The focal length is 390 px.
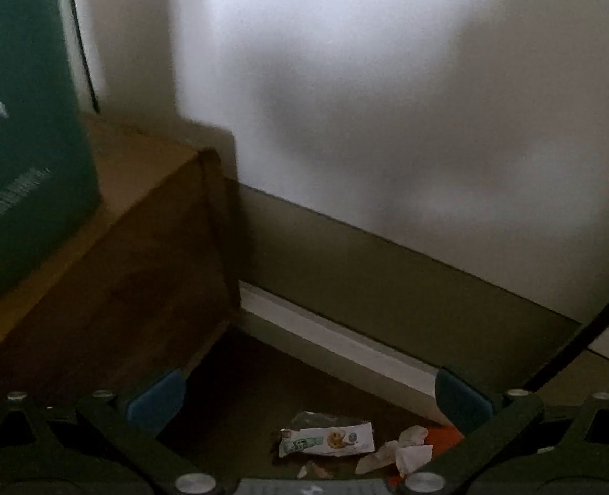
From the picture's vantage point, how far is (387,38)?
321mm

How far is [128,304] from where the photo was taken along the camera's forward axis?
1.340 feet

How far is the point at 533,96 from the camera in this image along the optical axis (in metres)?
0.28

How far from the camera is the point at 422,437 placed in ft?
2.01

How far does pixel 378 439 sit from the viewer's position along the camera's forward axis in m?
0.62

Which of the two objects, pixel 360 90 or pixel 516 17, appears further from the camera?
pixel 360 90

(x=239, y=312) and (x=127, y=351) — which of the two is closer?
(x=127, y=351)

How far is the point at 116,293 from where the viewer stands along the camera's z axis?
384 mm

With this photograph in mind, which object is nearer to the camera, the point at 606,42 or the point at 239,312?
the point at 606,42

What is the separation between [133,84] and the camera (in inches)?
20.67

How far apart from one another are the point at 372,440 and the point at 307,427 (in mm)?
113

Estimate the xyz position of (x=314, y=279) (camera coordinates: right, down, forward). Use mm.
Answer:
(15, 51, 618)

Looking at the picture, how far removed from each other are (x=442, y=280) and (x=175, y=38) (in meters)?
0.47

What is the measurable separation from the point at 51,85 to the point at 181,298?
33.1 centimetres

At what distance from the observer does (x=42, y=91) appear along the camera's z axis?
235 millimetres

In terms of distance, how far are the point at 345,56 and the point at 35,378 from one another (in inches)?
17.25

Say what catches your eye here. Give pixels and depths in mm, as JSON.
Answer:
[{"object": "wooden nightstand", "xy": [70, 262], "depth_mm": 310}, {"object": "white snack wrapper", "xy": [328, 439], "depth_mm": 582}]

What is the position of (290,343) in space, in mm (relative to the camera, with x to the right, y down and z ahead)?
(-27, 175, 697)
